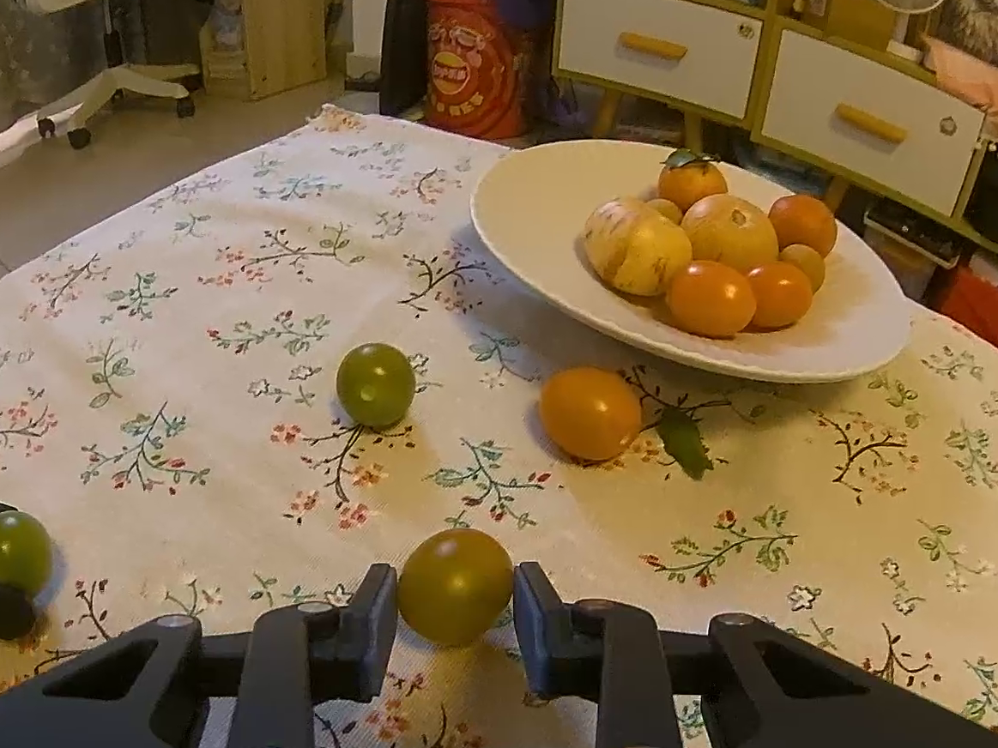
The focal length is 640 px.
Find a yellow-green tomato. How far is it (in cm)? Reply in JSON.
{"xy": [456, 577], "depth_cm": 14.9}
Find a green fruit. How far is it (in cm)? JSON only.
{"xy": [375, 380], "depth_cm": 21.4}
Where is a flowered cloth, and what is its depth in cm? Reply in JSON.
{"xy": [938, 520], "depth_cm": 19.4}
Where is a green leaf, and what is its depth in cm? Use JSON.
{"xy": [680, 434], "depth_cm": 22.8}
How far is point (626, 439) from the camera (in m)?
0.211
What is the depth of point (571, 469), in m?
0.218
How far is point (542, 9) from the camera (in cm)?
106.2
